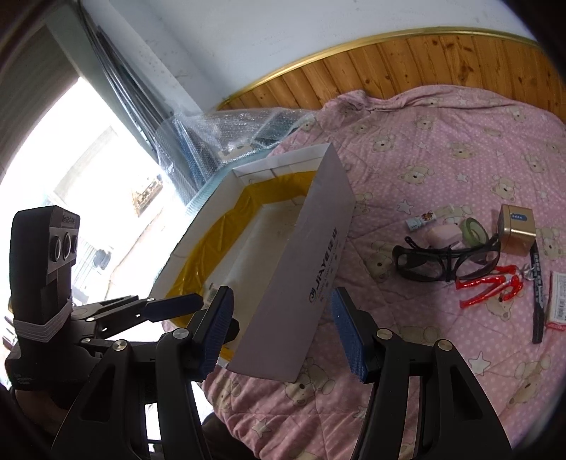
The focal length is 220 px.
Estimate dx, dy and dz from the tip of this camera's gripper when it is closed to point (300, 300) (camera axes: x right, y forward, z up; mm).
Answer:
(21, 95, -34)

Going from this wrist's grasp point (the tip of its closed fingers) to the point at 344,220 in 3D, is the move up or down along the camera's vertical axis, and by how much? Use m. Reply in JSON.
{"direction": "up", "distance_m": 0.057}

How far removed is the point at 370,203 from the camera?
344mm

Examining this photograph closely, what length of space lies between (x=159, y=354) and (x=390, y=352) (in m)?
0.08

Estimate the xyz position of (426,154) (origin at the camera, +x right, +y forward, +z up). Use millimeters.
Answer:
(285, 336, 155)

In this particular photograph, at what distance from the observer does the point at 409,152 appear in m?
0.36

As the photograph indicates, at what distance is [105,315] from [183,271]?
0.23 meters

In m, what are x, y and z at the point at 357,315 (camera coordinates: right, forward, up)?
(0.036, 0.091, -0.037)

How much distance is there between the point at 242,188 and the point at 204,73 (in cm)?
78.0

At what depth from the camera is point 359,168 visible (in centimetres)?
41.3

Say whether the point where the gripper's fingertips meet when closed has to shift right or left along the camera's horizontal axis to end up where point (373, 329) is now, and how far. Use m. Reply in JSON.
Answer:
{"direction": "right", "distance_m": 0.038}

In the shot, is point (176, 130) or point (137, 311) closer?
point (137, 311)

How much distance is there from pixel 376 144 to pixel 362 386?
45.1cm

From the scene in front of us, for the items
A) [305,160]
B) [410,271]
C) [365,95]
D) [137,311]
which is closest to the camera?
[137,311]

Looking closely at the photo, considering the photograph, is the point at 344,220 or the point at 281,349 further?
the point at 344,220

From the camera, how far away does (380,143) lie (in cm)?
41.8

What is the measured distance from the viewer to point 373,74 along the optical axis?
0.45 m

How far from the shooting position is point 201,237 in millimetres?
372

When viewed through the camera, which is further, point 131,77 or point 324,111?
point 131,77

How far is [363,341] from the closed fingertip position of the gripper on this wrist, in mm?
65

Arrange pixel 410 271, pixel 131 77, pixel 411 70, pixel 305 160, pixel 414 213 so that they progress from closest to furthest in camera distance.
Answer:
pixel 410 271 → pixel 414 213 → pixel 305 160 → pixel 411 70 → pixel 131 77

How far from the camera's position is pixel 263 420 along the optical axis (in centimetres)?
19.6

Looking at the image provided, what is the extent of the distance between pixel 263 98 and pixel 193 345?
91.9 centimetres

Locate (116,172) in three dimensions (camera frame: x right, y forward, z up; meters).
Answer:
(-2.403, 2.439, 0.913)

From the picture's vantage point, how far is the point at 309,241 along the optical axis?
234 mm

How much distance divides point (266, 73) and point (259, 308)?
81.6cm

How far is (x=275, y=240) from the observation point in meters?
0.41
